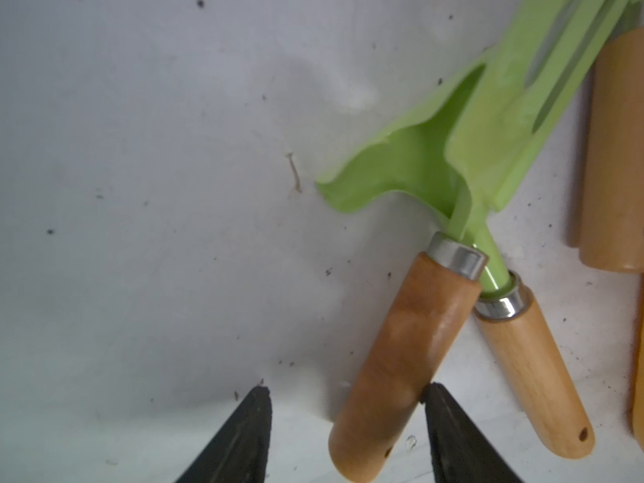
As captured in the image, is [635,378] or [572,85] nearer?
[572,85]

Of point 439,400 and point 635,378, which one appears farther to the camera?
point 635,378

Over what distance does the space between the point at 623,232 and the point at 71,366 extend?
0.192m

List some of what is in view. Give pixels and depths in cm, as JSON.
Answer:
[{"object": "light green rake", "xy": [396, 355], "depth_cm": 8.6}]

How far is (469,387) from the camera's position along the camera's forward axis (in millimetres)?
120

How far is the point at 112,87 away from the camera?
0.073m

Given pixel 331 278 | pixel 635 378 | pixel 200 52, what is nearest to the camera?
pixel 200 52

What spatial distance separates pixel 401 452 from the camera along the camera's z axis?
4.77 inches

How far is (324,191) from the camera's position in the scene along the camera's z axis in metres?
0.087

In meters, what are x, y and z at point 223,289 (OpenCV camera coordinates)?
(-0.032, 0.015, 0.091)

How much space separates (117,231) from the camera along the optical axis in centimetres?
8.2

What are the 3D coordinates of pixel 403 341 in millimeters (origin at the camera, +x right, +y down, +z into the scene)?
(26, 30, 85)

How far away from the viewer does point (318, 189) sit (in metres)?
0.087

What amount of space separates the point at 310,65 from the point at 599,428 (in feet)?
0.750

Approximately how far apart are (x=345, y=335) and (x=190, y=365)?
0.179 ft

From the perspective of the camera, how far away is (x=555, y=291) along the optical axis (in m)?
0.114

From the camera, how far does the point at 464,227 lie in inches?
3.05

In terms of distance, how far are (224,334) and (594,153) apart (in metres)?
0.150
